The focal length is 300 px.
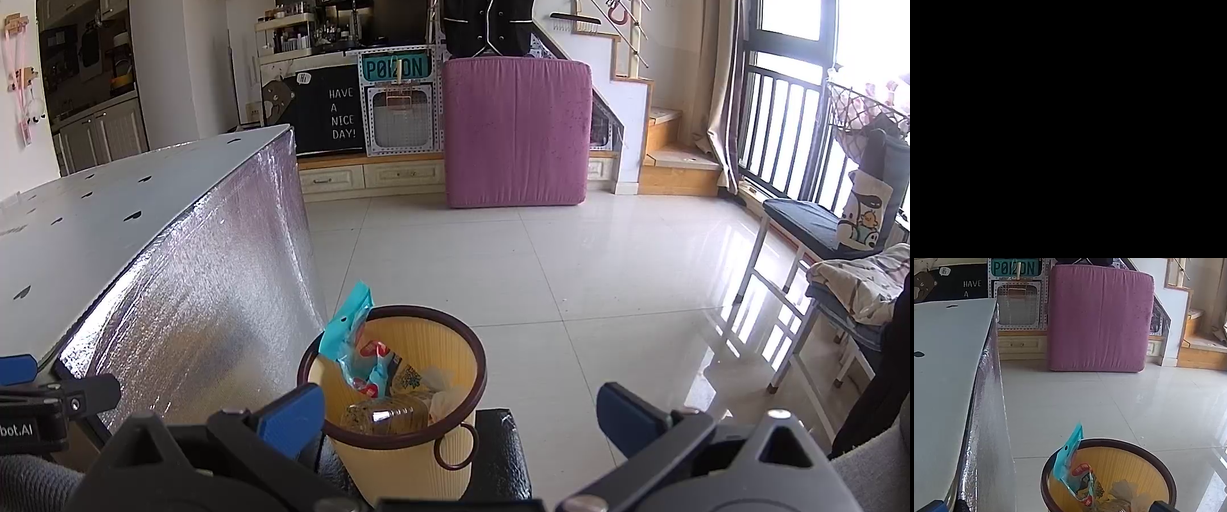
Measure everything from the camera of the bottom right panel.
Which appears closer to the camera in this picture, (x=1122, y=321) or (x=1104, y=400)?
(x=1104, y=400)

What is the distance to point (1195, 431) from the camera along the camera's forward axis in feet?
5.373

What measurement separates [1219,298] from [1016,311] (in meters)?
1.986

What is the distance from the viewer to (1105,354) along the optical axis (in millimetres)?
2154

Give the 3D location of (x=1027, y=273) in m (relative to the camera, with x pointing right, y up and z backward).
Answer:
(-0.287, 0.793, -2.018)

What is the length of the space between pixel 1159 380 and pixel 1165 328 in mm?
464

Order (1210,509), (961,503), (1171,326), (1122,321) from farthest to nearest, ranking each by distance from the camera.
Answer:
(1171,326) > (1122,321) > (1210,509) > (961,503)

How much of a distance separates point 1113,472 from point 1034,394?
1.276 meters

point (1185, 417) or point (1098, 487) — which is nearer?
point (1098, 487)

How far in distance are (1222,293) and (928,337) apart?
9.695ft

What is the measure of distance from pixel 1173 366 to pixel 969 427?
2.511m

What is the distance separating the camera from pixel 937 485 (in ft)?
0.509

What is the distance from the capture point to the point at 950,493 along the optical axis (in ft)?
0.505

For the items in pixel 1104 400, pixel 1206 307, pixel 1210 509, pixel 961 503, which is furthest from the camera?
pixel 1206 307

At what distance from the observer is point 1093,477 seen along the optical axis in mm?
603

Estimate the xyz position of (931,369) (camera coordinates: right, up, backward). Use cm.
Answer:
(-14.8, 2.1, -30.5)

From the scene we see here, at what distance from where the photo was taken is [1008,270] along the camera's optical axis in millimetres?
1988

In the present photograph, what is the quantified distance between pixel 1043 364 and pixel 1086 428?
0.844 m

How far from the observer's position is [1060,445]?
142.7 cm

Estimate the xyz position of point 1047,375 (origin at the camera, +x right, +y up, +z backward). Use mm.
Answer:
(-160, 68, -2107)

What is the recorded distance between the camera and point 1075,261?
198.8 cm

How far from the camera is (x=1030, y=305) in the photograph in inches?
83.93

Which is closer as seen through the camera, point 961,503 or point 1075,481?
point 961,503
